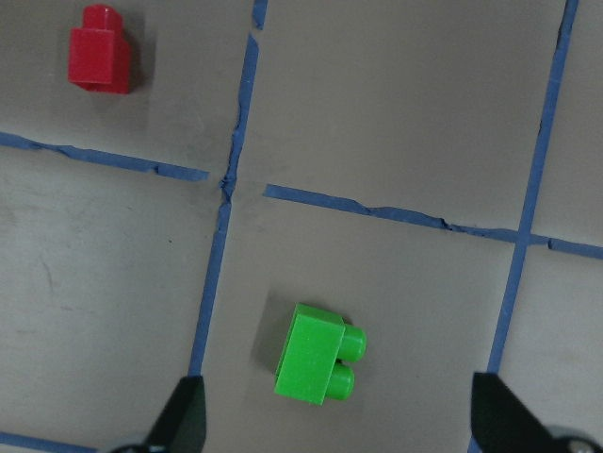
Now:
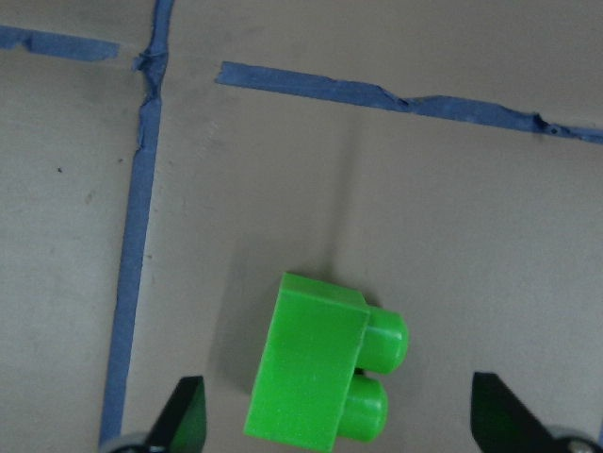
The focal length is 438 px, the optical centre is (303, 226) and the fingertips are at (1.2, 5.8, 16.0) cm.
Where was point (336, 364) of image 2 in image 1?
[326, 356]
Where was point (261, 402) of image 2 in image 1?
[283, 375]
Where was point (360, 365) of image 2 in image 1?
[339, 357]
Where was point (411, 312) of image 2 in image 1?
[369, 327]
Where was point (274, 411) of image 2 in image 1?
[291, 380]
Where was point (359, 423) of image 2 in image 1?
[337, 389]
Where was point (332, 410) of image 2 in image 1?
[323, 381]
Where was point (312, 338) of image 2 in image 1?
[312, 341]
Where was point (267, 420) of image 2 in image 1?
[287, 385]
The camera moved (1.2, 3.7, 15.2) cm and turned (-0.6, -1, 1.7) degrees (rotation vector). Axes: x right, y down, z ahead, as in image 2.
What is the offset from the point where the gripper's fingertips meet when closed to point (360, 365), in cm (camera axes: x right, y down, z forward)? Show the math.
Same point in image 1: (339, 357)
Lens distortion: small, but the parallax is too slight for a reliable depth
Depth by eye ~ 18.4 cm
Right of the camera = (x - centre x) * depth / focal length = (360 - 303) * 18.4 / 438 = 2.4 cm
Down from the camera = (y - centre y) * depth / focal length = (365 - 226) * 18.4 / 438 = 5.8 cm
From the fingertips = (right, down, depth) - fingertips = (2.4, 5.8, 18.4) - (1.2, 5.8, 16.0) = (1.2, 0.0, 2.4) cm
Between the fingers? no
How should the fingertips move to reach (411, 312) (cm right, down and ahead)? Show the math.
Same point in image 1: (369, 327)
Lens distortion: small
Corrected for the turn = (369, 327) rotated by (0.6, 1, -1.7) degrees = (380, 320)
Parallax in x = 380 - 411 = -31 px
Pixels from centre = 380 - 303 = 77 px
Depth = (focal length * move right - pixels from centre * move ahead) / parallax = (438 * 1.2 - 77 * 15.2) / (-31) = (525.6 - 1170.4) / (-31) = -644.8 / (-31) = 20.8 cm
Right of the camera = (x - centre x) * depth / focal length = (411 - 303) * 20.8 / 438 = 5.1 cm
Down from the camera = (y - centre y) * depth / focal length = (312 - 226) * 20.8 / 438 = 4.1 cm
From the fingertips = (right, down, depth) - fingertips = (5.1, 4.1, 20.8) - (1.2, 5.8, 16.0) = (3.9, -1.7, 4.8) cm
Between the fingers? no
